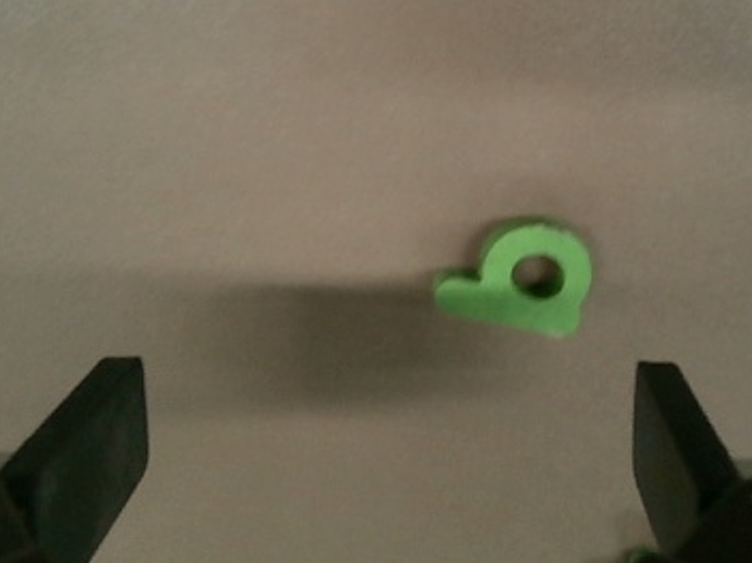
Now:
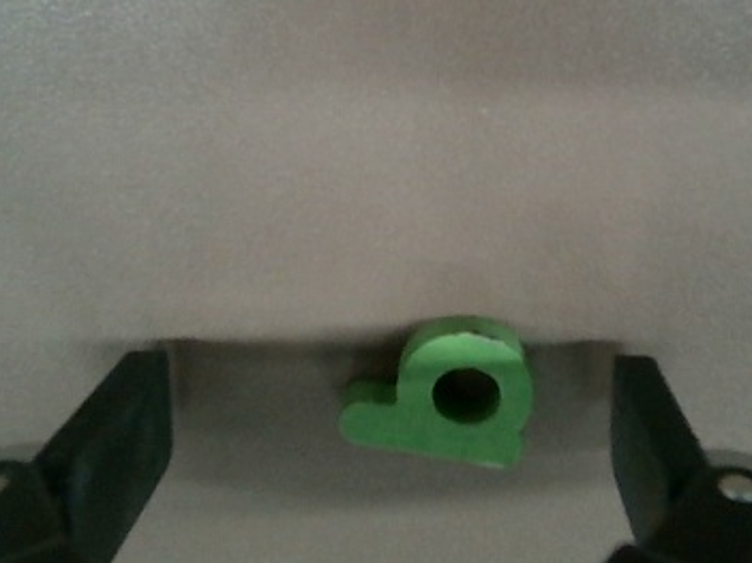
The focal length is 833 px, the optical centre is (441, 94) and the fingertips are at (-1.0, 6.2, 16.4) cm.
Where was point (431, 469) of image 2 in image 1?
[503, 340]
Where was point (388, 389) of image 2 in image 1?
[472, 272]
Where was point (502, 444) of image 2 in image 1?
[565, 316]
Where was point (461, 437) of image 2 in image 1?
[532, 311]
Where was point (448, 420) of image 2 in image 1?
[522, 296]
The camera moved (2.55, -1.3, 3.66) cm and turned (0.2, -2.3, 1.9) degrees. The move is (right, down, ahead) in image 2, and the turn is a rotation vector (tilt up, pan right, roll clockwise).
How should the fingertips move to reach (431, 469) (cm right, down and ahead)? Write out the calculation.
Same point in image 1: (503, 340)
Lens distortion: small
With the camera's turn undone = (503, 340) rotated by (-0.2, 2.3, -1.9) degrees = (545, 341)
Parallax in y = 341 - 469 = -128 px
Pixels from centre = 341 - 94 = 247 px
Depth = (focal length * move down - pixels from centre * move ahead) / parallax = (833 * (-1.3) - 247 * 3.66) / (-128) = (-1082.9 - 904.02) / (-128) = -1986.92 / (-128) = 15.5 cm
Right of the camera = (x - centre x) * depth / focal length = (431 - 441) * 15.5 / 833 = -0.2 cm
Down from the camera = (y - centre y) * depth / focal length = (469 - 94) * 15.5 / 833 = 7.0 cm
Offset = (right, down, depth) - fingertips = (-0.2, 7.0, 15.5) - (-1.0, 6.2, 16.4) = (0.8, 0.8, -0.9) cm
Would closing now pinch that exact spot? yes
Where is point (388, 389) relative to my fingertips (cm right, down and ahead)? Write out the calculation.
Same point in image 1: (472, 272)
Lens distortion: small
With the camera's turn undone = (472, 272) rotated by (-0.2, 2.3, -1.9) degrees = (512, 274)
Parallax in x = 512 - 388 = 124 px
Pixels from centre = 512 - 441 = 71 px
Depth = (focal length * move right - pixels from centre * move ahead) / parallax = (833 * 2.55 - 71 * 3.66) / 124 = (2124.15 - 259.86) / 124 = 1864.29 / 124 = 15.0 cm
Right of the camera = (x - centre x) * depth / focal length = (388 - 441) * 15.0 / 833 = -1.0 cm
Down from the camera = (y - centre y) * depth / focal length = (389 - 94) * 15.0 / 833 = 5.3 cm
Offset = (right, down, depth) - fingertips = (-1.0, 5.3, 15.0) - (-1.0, 6.2, 16.4) = (0.0, -0.9, -1.4) cm
Would closing now pinch that exact spot? maybe
